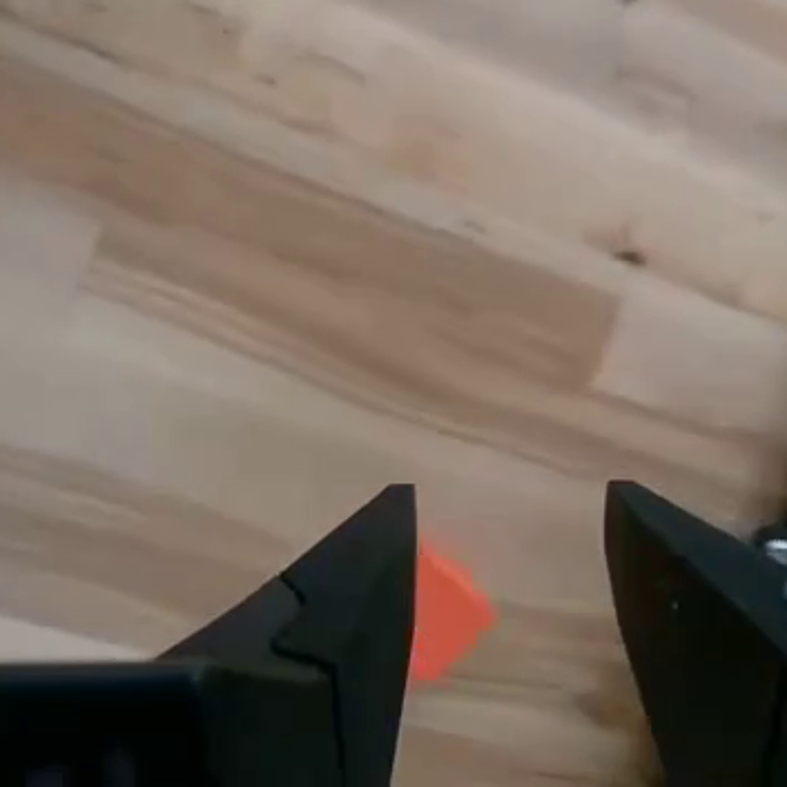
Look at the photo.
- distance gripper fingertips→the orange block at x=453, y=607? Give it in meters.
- I estimate 0.126 meters.
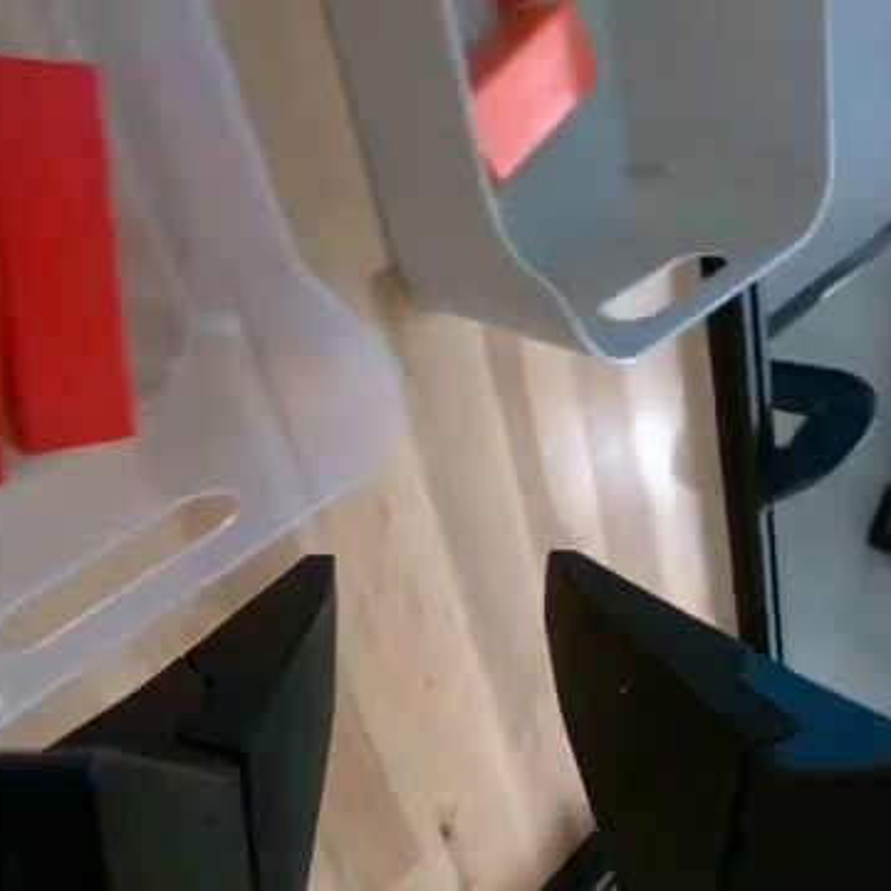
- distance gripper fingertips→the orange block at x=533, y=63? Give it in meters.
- I estimate 0.202 meters.
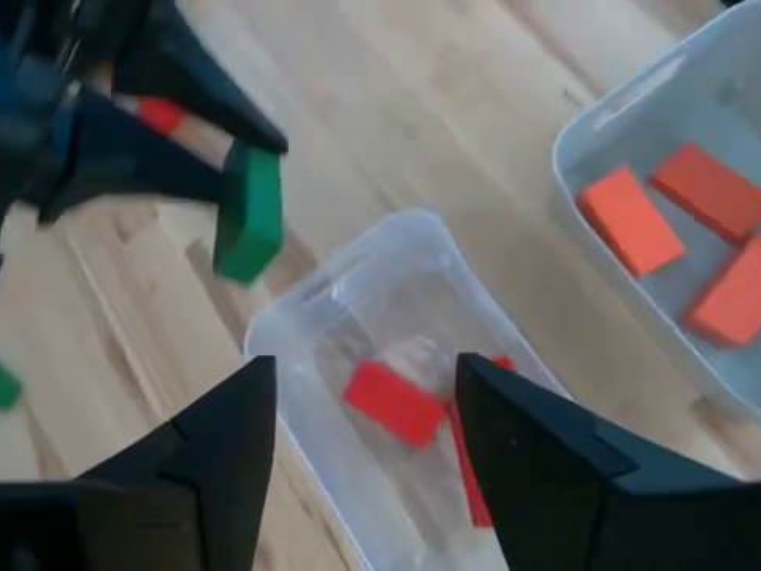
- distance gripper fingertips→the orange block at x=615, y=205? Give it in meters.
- I estimate 0.262 meters.
